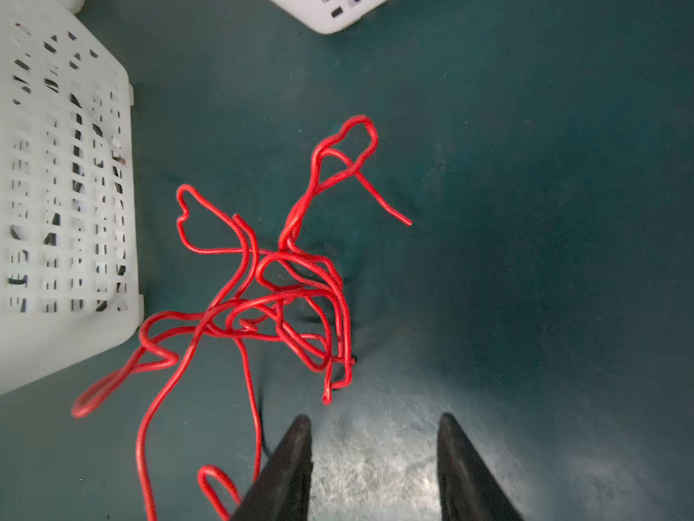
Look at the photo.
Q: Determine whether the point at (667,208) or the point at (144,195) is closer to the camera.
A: point at (667,208)
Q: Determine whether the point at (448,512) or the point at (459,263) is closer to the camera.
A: point at (448,512)
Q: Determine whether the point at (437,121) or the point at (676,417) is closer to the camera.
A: point at (676,417)
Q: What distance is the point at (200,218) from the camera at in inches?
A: 8.8
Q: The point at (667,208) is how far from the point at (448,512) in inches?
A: 5.5
